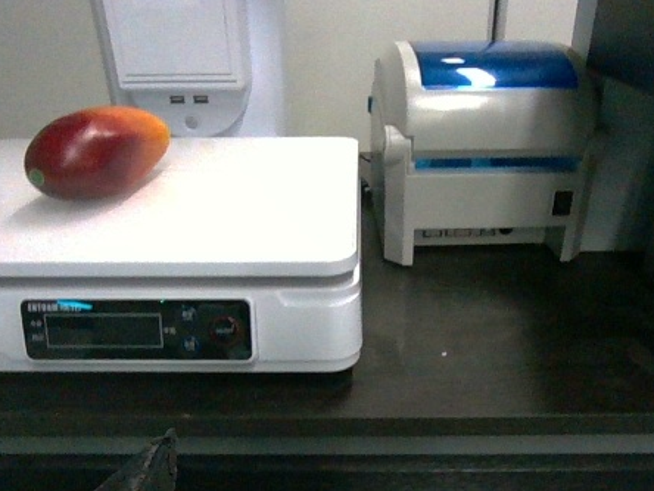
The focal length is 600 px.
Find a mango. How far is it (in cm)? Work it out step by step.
Pixel: (97, 152)
Opposite edges: (25, 152), (165, 152)
Span in pixels = 165 - 25 = 140 px
Physical span ≈ 9.9 cm
Depth = focal length * physical span / span in pixels = 600 * 9.9 / 140 = 42.4 cm
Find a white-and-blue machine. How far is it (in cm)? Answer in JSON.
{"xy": [486, 145], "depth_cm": 47.2}
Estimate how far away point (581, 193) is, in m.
0.496
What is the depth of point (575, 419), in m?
0.355
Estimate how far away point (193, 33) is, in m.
0.561
